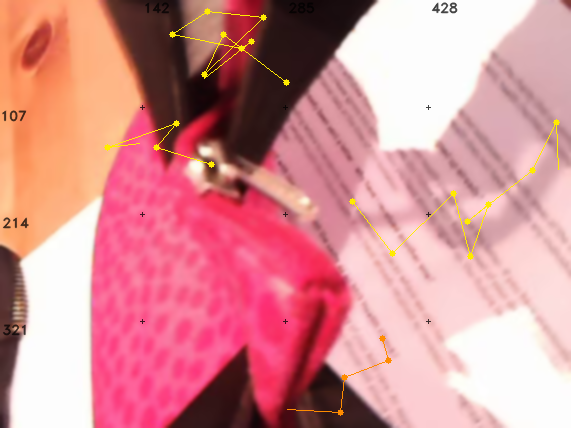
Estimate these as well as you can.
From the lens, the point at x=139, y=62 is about 12.9 centimeters away.
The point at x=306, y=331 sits 9.9 centimeters from the camera.
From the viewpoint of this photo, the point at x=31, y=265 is 34.5 centimeters away.
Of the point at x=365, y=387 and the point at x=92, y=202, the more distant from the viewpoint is the point at x=92, y=202.
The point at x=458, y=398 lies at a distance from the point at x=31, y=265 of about 21.9 centimeters.
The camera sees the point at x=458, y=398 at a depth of 23.4 centimeters.
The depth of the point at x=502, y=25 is 26.1 centimeters.
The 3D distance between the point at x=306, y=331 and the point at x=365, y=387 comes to 15.9 centimeters.
